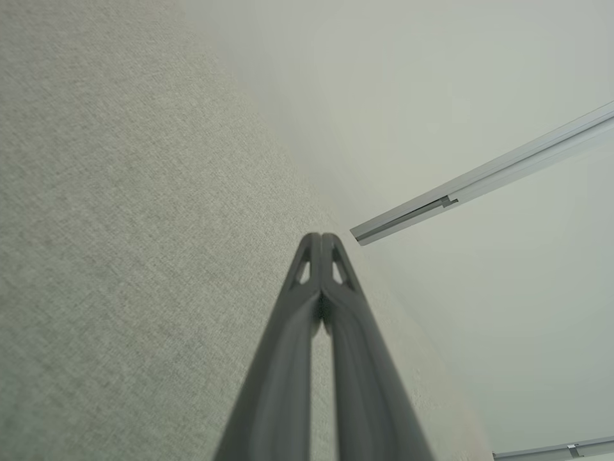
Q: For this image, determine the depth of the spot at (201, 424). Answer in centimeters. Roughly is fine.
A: 16
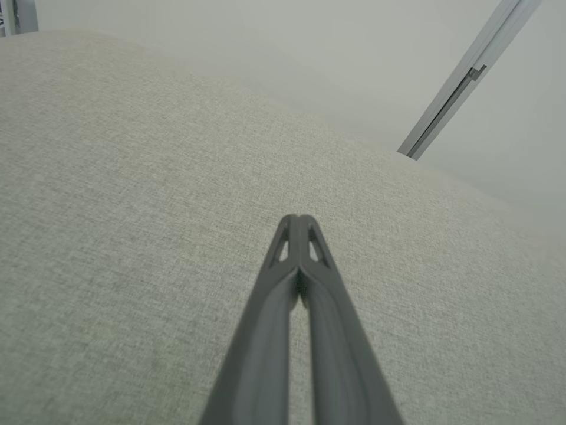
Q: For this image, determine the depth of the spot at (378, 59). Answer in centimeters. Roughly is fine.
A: 60
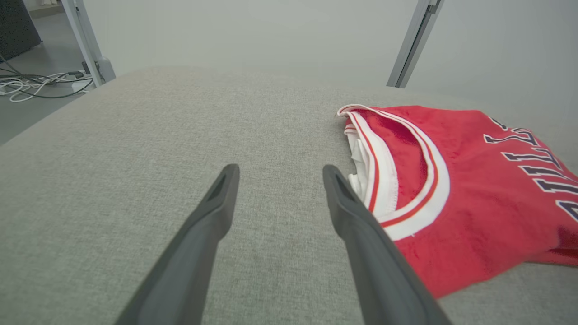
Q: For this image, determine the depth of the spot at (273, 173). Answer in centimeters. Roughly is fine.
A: 20
